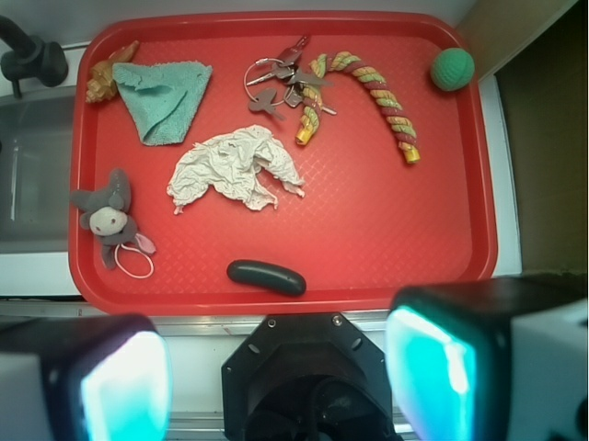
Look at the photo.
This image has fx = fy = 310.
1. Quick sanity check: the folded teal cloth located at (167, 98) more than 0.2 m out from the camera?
Yes.
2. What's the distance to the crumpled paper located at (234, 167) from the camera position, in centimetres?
About 28.0 cm.
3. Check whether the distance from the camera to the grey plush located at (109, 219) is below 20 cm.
No.
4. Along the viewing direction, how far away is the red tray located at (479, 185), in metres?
About 0.296 m.
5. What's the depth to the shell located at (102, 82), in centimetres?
About 28.8 cm.
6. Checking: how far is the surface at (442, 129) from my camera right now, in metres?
About 0.311 m.
